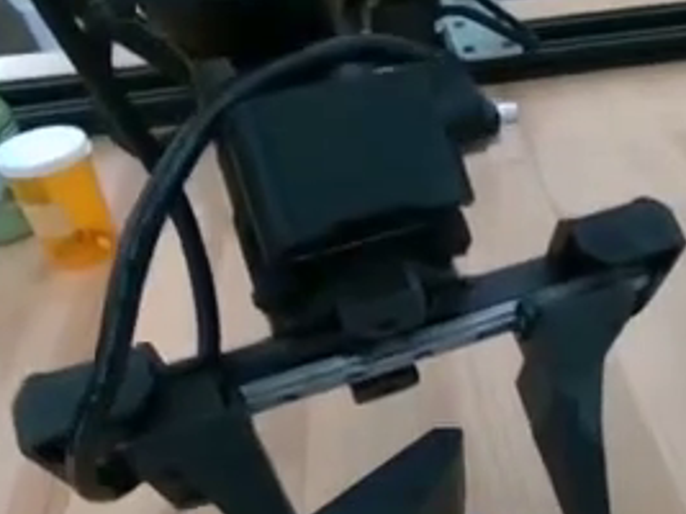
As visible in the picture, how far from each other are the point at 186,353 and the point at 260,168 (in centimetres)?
24.2

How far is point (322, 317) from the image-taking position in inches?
9.05

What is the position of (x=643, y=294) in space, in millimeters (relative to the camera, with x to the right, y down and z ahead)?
(91, 11, 242)

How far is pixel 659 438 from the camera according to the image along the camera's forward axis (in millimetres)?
315

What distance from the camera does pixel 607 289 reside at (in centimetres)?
22.1

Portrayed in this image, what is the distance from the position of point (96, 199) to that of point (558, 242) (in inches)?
12.61

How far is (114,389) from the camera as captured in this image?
210 millimetres

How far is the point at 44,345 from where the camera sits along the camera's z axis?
0.442 meters

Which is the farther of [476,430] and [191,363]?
[476,430]

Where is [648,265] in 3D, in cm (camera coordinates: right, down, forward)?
(8.7, 0.2, 22.7)

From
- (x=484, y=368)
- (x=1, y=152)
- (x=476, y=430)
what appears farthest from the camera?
(x=1, y=152)

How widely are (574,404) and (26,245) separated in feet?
1.284

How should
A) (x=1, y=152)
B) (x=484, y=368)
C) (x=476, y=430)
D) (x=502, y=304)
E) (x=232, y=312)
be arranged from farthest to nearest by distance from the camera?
(x=1, y=152) > (x=232, y=312) > (x=484, y=368) > (x=476, y=430) > (x=502, y=304)

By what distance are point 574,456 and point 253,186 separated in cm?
10.8

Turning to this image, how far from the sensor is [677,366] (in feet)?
1.132

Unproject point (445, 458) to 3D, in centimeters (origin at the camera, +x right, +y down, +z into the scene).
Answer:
(1.2, 2.3, 9.2)

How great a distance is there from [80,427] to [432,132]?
0.351ft

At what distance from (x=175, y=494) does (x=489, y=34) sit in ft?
1.579

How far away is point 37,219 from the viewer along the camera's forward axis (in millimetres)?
480

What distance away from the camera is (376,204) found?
0.189 meters

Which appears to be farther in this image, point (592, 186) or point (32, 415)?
point (592, 186)

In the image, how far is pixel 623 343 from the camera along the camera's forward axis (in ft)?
1.195

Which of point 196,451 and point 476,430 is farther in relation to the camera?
point 476,430
